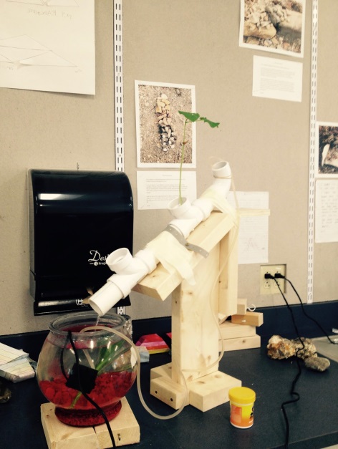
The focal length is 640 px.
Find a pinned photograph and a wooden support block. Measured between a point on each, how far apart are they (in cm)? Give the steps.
Pinned photograph: pixel (164, 124), depth ≈ 199.9 cm
Wooden support block: pixel (197, 237), depth ≈ 156.8 cm
Difference in the image plane ≈ 35.5 cm
Depth difference = 199.9 - 156.8 = 43.1 cm
Total distance = √(difference in the image plane² + depth difference²) = √(35.5² + 43.1²) = 55.8 cm
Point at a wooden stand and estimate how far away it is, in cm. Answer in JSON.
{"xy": [197, 318], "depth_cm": 160.7}
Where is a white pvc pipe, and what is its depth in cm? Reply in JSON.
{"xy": [146, 256], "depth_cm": 150.5}
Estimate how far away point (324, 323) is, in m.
2.275
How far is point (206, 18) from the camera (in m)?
2.043
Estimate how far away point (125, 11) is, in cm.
192.8
